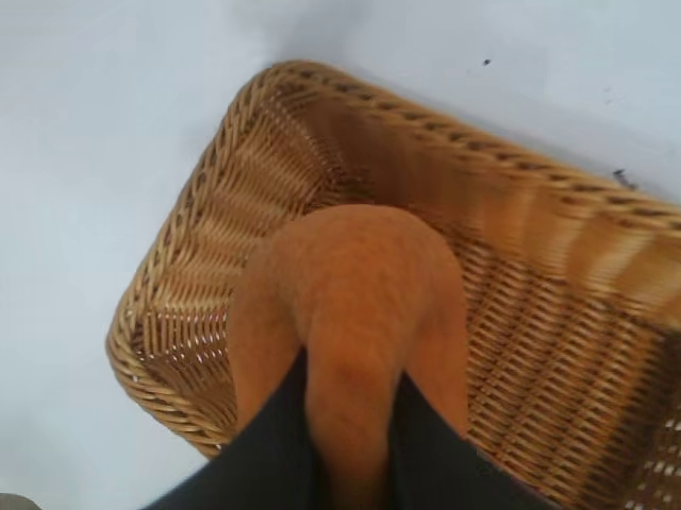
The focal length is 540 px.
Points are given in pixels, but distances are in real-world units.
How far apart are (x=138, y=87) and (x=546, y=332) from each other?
32.2 cm

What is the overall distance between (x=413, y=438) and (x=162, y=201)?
0.331 m

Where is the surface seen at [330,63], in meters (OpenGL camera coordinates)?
(-0.005, 0.119, -0.353)

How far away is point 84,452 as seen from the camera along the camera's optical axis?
365 millimetres

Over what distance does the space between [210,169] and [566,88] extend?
0.675 feet

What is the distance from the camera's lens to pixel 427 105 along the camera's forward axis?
0.329 m

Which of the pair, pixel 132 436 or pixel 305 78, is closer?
pixel 305 78

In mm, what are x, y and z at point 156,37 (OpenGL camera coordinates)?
(-133, 152, -399)

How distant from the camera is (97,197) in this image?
15.47 inches

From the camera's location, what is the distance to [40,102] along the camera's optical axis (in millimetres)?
422

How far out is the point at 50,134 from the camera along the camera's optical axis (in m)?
0.415

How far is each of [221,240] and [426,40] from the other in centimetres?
17.8

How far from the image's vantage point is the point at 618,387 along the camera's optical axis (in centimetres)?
27.4

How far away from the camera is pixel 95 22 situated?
41.8cm

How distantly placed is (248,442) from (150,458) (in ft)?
1.025

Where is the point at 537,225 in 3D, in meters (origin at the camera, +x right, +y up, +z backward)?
(0.095, 0.009, -0.256)

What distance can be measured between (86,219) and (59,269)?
1.63 inches

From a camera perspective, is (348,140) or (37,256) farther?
(37,256)

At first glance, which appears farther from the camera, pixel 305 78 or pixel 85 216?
pixel 85 216

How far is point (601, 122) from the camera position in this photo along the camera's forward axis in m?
0.301

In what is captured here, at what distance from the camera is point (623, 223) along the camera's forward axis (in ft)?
0.713
